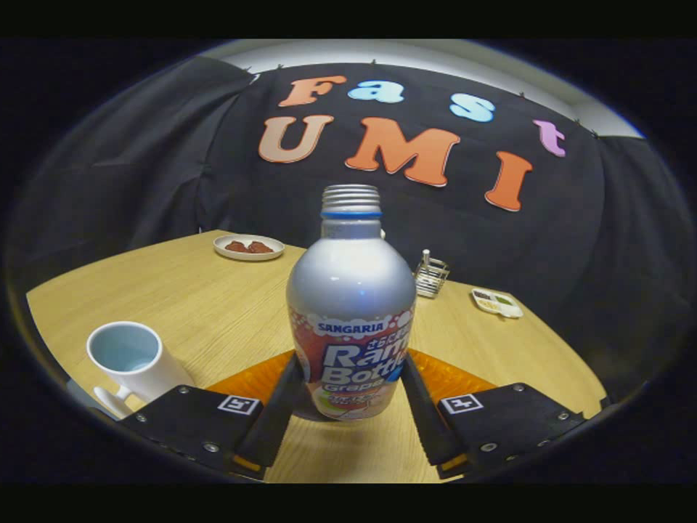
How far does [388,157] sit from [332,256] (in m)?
0.813

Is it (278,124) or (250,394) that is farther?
(278,124)

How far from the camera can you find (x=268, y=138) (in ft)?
2.763

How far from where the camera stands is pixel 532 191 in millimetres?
657

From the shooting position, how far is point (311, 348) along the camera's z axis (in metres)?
0.105

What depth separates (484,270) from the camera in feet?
2.610

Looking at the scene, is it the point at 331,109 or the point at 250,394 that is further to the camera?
the point at 331,109

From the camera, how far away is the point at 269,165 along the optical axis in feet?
2.871

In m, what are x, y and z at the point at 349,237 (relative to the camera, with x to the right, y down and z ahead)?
(0.000, -0.012, 0.103)

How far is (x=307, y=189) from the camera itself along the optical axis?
0.866 m

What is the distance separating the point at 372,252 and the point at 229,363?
0.762 feet

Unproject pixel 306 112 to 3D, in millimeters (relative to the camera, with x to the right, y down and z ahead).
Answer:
(-176, -720, 779)

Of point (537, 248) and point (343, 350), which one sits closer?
point (343, 350)

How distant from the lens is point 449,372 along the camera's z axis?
0.104 m

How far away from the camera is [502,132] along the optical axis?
61.9cm

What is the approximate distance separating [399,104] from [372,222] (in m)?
0.913

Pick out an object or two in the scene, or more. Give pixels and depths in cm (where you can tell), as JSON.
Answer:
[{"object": "orange coaster", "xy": [455, 380], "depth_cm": 9.5}, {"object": "desk", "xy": [216, 306], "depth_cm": 32.7}, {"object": "cup", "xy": [133, 363]}, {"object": "bottle", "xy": [351, 319], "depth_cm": 9.4}]

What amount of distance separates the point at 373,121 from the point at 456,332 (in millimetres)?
848
